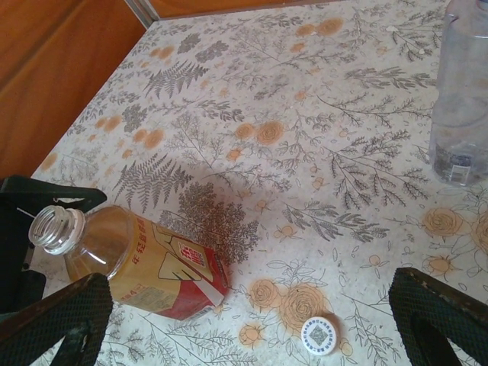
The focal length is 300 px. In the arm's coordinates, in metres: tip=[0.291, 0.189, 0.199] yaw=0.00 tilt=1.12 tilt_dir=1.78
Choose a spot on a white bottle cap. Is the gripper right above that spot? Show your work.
White bottle cap: pixel (319, 335)
Spot straight below the gripper: (345, 347)
Gap right in the picture ≈ -0.018 m
Gap up in the picture ≈ 0.009 m
Picture right, in the arm's axes = (cos(yaw), sin(yaw)) = (cos(0.00), sin(0.00)) = (1.000, 0.000)
Picture up, in the arm's axes = (-sin(yaw), cos(yaw)) = (0.000, 1.000)
Move = gap right * picture right + gap up * picture up = -0.018 * (1.000, 0.000) + 0.009 * (0.000, 1.000) = (-0.018, 0.009) m
Target = tip + move = (0.291, 0.189) + (-0.018, 0.009) = (0.273, 0.198) m
Distance to move = sqrt((-0.018)^2 + 0.009^2) = 0.02012 m
Lined up (within 0.02 m)? 0.02012 >= 0.02, so no
